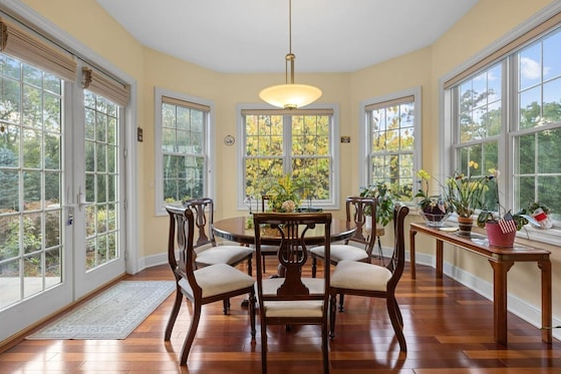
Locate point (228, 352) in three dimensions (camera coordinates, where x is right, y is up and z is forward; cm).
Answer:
(-34, -110, 212)

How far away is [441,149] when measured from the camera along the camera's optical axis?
3810mm

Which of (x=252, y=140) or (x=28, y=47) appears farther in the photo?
(x=252, y=140)

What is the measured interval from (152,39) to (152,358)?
3.47 meters

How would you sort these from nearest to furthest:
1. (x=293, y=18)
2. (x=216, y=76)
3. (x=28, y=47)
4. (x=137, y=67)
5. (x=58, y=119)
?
(x=28, y=47), (x=58, y=119), (x=293, y=18), (x=137, y=67), (x=216, y=76)

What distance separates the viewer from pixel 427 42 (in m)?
3.93

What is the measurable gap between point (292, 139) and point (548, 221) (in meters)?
3.36

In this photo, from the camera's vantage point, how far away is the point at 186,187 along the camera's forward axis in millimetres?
4560

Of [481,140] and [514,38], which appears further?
[481,140]

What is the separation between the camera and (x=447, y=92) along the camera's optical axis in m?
3.76

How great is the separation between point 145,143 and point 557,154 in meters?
4.22

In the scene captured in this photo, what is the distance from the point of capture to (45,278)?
2.63 meters

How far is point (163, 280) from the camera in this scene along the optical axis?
3592 millimetres

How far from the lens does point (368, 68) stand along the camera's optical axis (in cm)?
466

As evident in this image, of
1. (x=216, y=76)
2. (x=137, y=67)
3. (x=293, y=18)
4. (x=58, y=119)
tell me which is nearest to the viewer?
(x=58, y=119)

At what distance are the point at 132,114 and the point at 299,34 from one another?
2191mm

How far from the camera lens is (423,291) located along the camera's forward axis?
3215 mm

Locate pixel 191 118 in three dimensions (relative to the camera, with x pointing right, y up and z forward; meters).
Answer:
(-1.30, 1.00, 4.63)

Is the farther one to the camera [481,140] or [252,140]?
[252,140]

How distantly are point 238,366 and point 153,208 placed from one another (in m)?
2.76

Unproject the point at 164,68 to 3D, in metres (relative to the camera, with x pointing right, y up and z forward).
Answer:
(-1.56, 1.59, 4.26)

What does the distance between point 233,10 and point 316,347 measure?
313 cm

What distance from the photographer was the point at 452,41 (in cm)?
356
